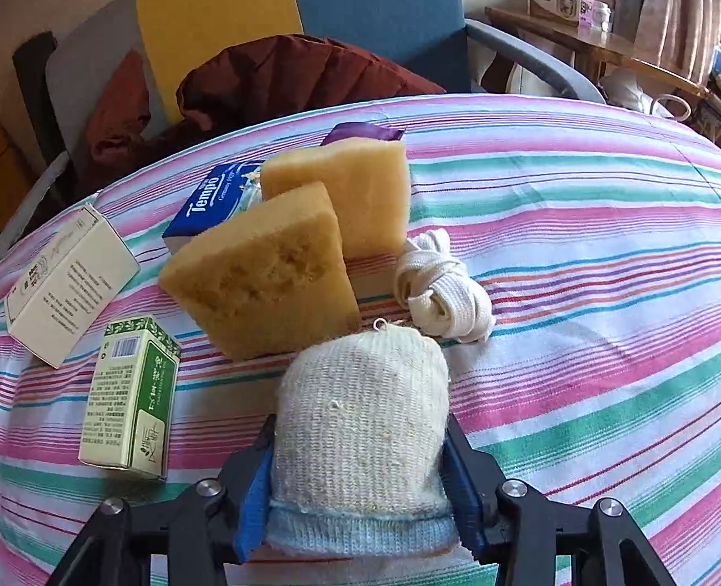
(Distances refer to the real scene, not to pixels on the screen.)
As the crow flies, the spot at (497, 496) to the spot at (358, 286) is 115 millimetres.
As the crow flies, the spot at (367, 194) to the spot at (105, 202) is 308 millimetres.
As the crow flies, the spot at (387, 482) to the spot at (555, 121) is 324 millimetres.
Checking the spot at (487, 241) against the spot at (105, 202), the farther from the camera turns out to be the spot at (105, 202).
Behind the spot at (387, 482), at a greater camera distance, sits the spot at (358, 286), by 88 millimetres.
